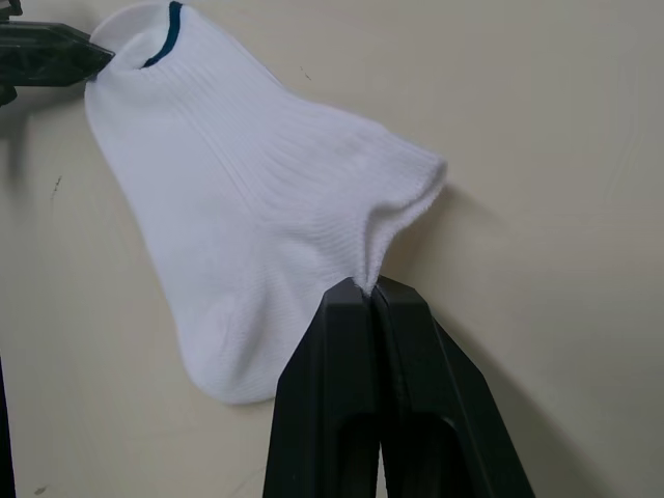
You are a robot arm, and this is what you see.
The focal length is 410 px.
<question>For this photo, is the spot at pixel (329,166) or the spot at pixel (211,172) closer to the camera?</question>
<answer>the spot at pixel (329,166)</answer>
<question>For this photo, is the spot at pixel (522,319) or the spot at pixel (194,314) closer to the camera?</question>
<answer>the spot at pixel (522,319)</answer>
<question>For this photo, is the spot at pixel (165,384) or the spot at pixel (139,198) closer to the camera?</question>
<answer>the spot at pixel (165,384)</answer>
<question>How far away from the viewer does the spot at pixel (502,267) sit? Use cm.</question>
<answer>10.8 centimeters</answer>
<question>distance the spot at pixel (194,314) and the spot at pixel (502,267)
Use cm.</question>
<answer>9.5 centimeters</answer>
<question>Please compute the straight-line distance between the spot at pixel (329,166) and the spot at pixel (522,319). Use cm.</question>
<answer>6.9 centimeters</answer>
